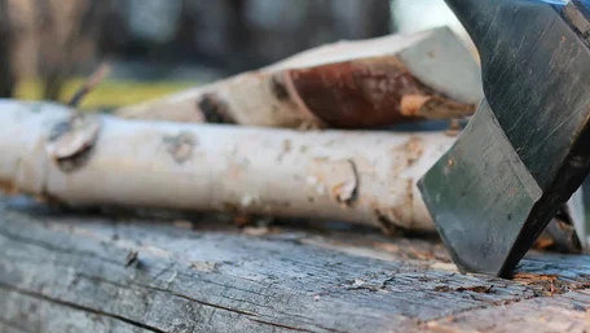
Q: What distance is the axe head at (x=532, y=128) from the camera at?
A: 24.9 in
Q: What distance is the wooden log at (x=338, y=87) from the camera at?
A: 28.3 in
